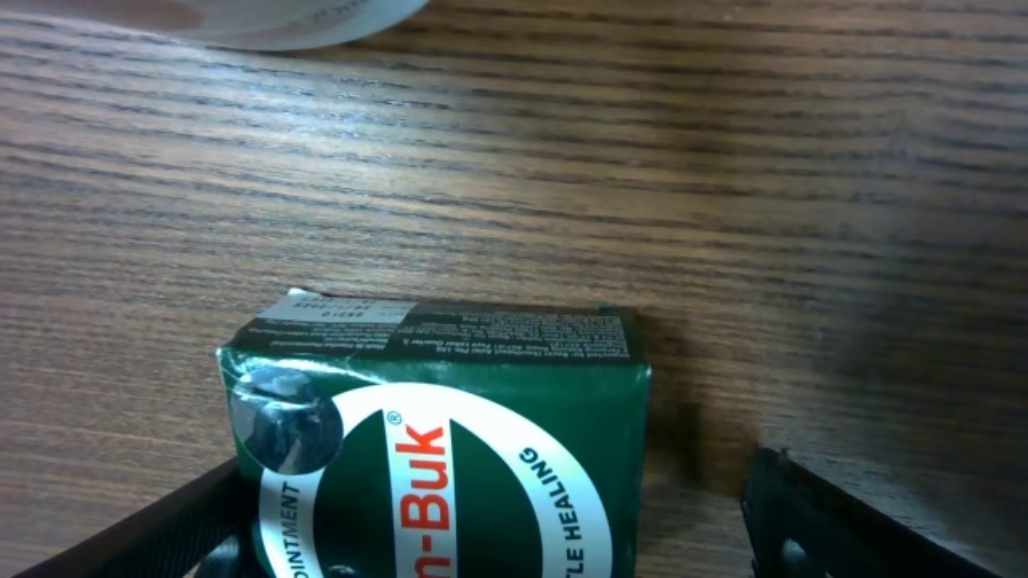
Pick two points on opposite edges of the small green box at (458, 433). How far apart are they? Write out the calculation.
True size ≈ 6.1 cm
Edges: (235, 433), (643, 433)
Size in pixels = 643 - 235 = 408 px
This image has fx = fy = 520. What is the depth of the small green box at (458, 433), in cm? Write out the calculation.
Depth = focal length · true size / size in pixels = 520 · 6.1 / 408 = 7.8 cm
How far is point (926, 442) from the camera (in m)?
0.092
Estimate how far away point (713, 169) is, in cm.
8.4
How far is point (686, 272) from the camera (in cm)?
8.9
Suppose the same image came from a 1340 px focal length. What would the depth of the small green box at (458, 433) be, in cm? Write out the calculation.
Depth = focal length · true size / size in pixels = 1340 · 6.1 / 408 = 20.0 cm
